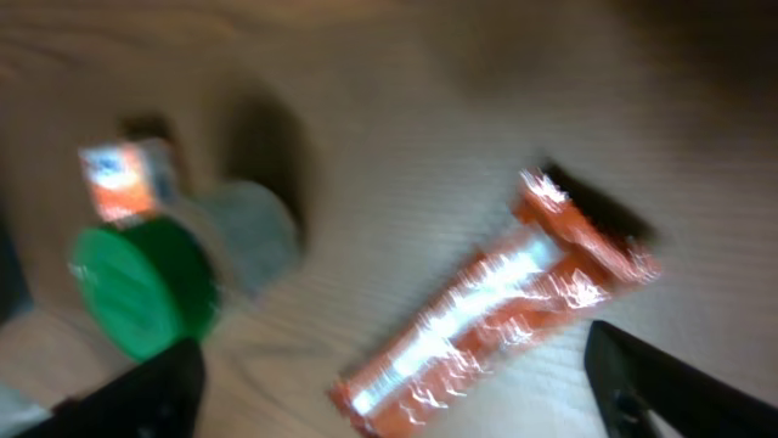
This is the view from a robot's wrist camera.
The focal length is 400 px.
Along the tool axis, the green cap sits beyond the tool tip by 60 mm.
Relative to the jaws, the side-to-side position of the green cap is 97 mm left.
